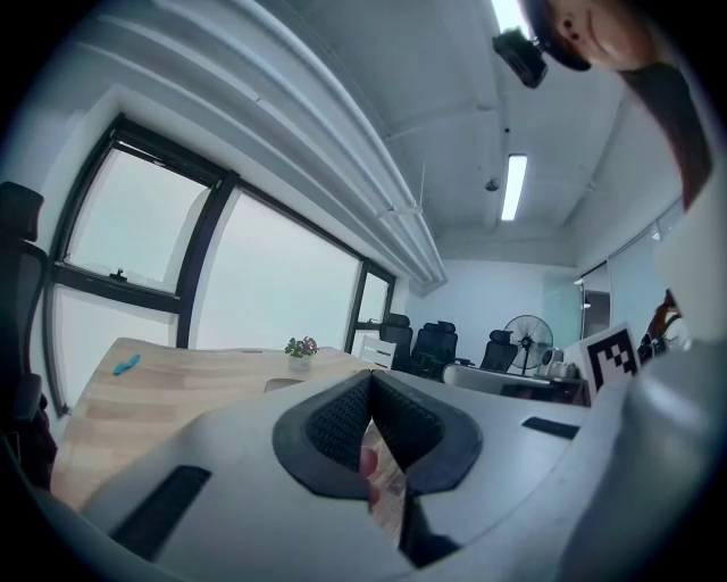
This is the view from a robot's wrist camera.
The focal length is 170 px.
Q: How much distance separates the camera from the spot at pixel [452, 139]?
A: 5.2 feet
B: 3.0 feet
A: A: 5.2 feet
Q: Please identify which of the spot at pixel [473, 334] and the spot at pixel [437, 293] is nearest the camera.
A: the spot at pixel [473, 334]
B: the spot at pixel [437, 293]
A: A: the spot at pixel [473, 334]
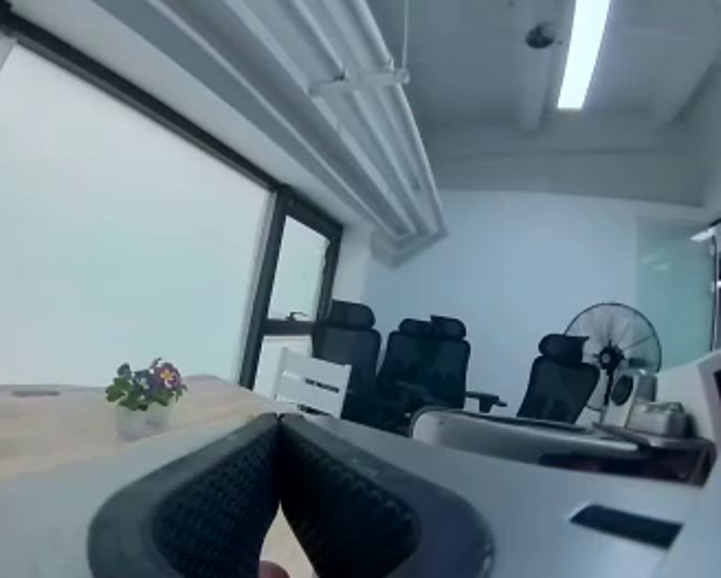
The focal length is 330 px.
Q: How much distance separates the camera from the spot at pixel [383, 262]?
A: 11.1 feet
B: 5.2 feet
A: A: 11.1 feet
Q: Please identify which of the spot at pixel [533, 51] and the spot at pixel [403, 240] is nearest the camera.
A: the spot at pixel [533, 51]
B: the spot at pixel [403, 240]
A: A: the spot at pixel [533, 51]
